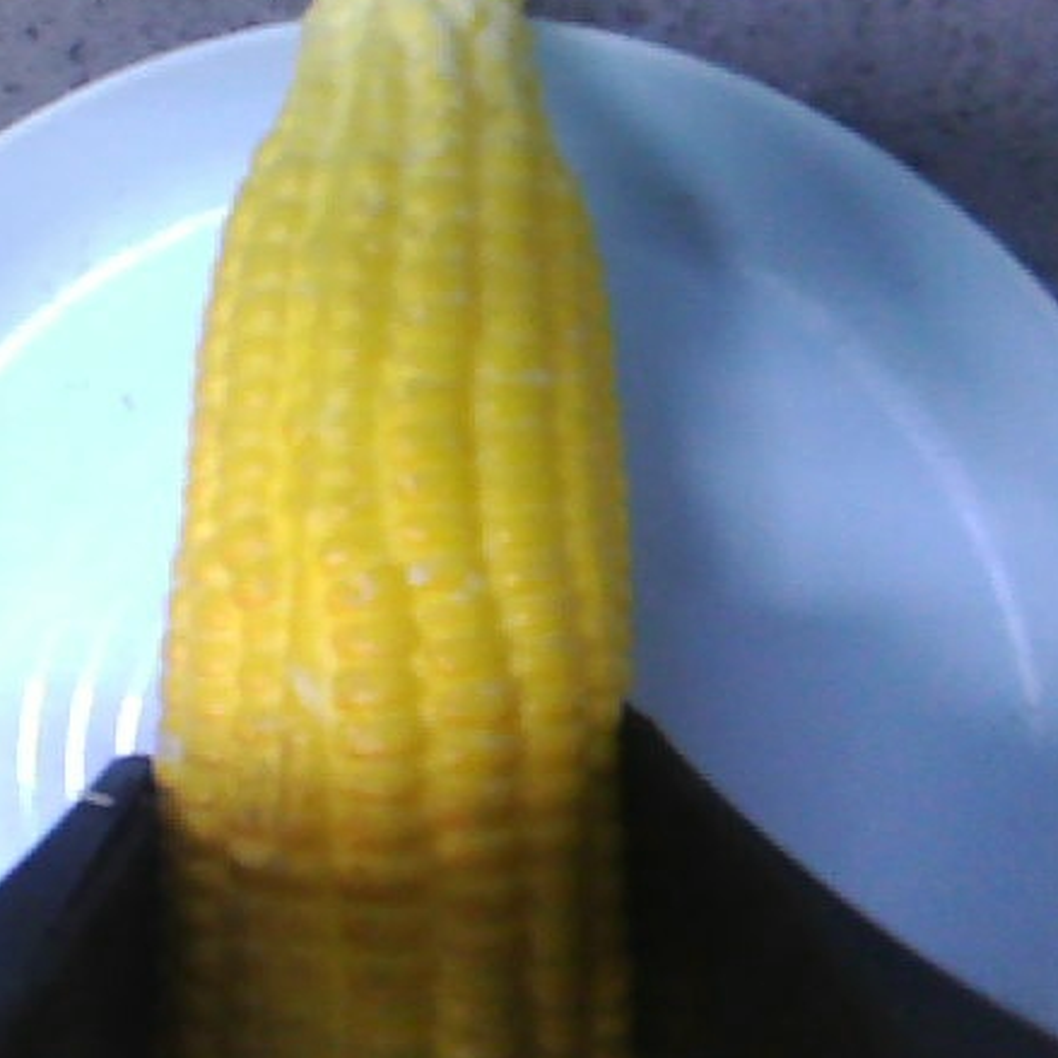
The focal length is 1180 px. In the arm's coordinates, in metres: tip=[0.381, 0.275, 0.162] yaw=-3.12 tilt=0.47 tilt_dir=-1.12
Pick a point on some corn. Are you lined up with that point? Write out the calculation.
Corn: pixel (396, 649)
Spot straight below the gripper: (401, 840)
Gap right in the picture ≈ 0.004 m
Gap up in the picture ≈ 0.020 m
Picture right, in the arm's axes = (cos(yaw), sin(yaw)) = (cos(-3.12), sin(-3.12)) = (-1.000, -0.022)
Picture up, in the arm's axes = (-sin(yaw), cos(yaw)) = (0.022, -1.000)
Move = gap right * picture right + gap up * picture up = 0.004 * (-1.000, -0.022) + 0.020 * (0.022, -1.000) = (-0.004, -0.020) m
Target = tip + move = (0.381, 0.275) + (-0.004, -0.020) = (0.377, 0.255) m
Length of the move = sqrt((-0.004)^2 + (-0.020)^2) = 0.02040 m
Lined up (within 0.02 m)? 0.02040 >= 0.02, so no
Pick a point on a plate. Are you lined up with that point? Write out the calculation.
Plate: pixel (890, 463)
Spot straight below the gripper: (401, 840)
Gap right in the picture ≈ 0.053 m
Gap up in the picture ≈ 0.038 m
Picture right, in the arm's axes = (cos(yaw), sin(yaw)) = (cos(-3.12), sin(-3.12)) = (-1.000, -0.022)
Picture up, in the arm's axes = (-sin(yaw), cos(yaw)) = (0.022, -1.000)
Move = gap right * picture right + gap up * picture up = 0.053 * (-1.000, -0.022) + 0.038 * (0.022, -1.000) = (-0.052, -0.039) m
Target = tip + move = (0.381, 0.275) + (-0.052, -0.039) = (0.329, 0.236) m
Length of the move = sqrt((-0.052)^2 + (-0.039)^2) = 0.065 m
Lined up (within 0.02 m)? 0.065 >= 0.02, so no
